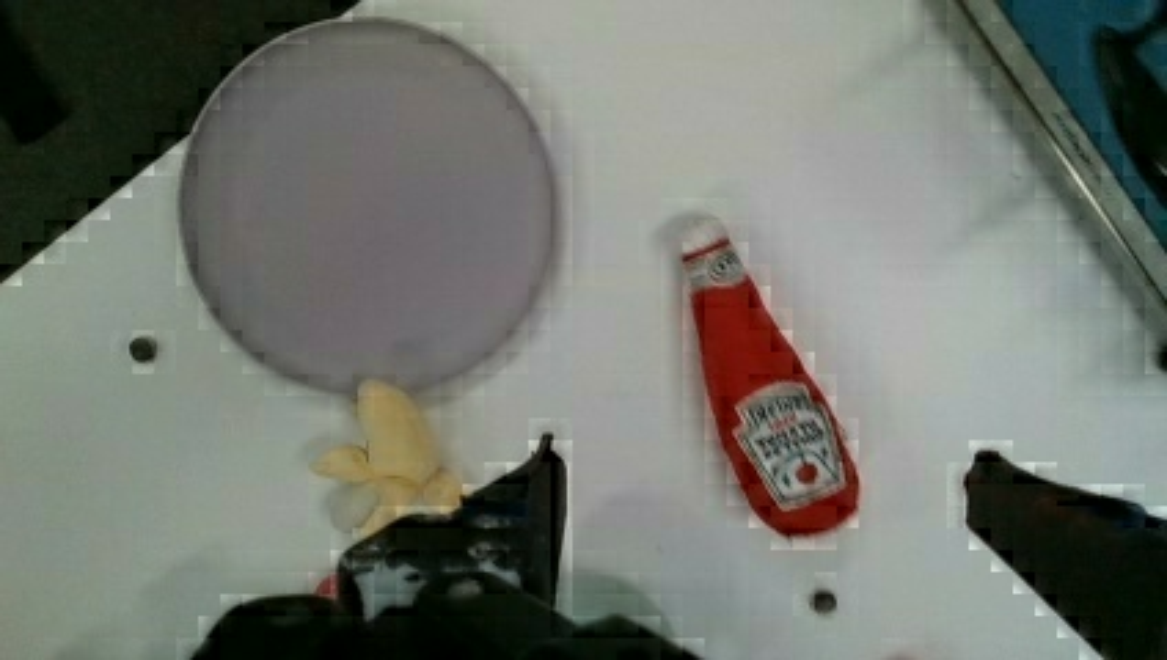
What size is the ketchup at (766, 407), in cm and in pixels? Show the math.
Real size ≈ 19.9 cm
Opposite edges: (683, 240), (827, 528)
Size in pixels = √((827 − 683)² + (528 − 240)²) = 322 px
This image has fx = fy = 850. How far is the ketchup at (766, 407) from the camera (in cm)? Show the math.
Depth = focal length × real size ÷ size in pixels = 850 × 19.9 ÷ 322 = 52.5 cm
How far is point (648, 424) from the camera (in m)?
0.544
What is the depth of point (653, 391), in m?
0.545
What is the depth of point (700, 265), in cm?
53.3
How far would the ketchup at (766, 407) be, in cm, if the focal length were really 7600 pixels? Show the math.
Depth = focal length × real size ÷ size in pixels = 7600 × 19.9 ÷ 322 = 469.7 cm
